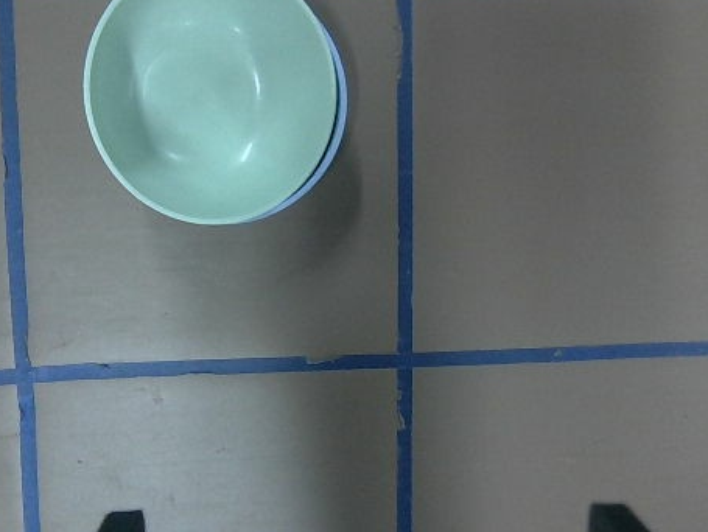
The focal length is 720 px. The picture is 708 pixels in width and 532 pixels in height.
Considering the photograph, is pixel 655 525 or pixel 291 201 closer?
pixel 291 201

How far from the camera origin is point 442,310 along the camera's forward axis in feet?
1.56

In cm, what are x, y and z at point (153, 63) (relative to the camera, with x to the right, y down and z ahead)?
(-11.7, -11.8, 41.3)

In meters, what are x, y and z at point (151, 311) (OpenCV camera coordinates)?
(-0.128, 0.029, 0.451)

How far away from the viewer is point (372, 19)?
0.45m

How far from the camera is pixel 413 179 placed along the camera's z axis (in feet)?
1.53

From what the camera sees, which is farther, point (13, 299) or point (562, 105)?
point (562, 105)

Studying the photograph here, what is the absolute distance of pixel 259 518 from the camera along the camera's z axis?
47.3 centimetres

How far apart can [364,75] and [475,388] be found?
0.22 m

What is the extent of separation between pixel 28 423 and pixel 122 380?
0.07 m

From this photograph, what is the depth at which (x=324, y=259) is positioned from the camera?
463 millimetres

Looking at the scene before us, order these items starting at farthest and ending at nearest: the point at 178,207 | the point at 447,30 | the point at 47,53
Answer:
1. the point at 447,30
2. the point at 47,53
3. the point at 178,207

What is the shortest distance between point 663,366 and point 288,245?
0.27 meters

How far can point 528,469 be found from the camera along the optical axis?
496 mm

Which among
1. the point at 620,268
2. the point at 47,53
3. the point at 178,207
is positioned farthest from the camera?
the point at 620,268

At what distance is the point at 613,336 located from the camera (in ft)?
1.62

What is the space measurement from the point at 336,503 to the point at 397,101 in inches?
10.44

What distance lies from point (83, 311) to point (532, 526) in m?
0.33

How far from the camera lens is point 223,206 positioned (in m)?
0.41

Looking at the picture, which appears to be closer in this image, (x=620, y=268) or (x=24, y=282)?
(x=24, y=282)

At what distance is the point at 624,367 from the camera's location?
0.50 metres

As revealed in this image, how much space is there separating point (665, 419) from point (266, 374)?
0.895 feet

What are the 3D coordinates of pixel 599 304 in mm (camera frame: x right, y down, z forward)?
(163, 25, 492)
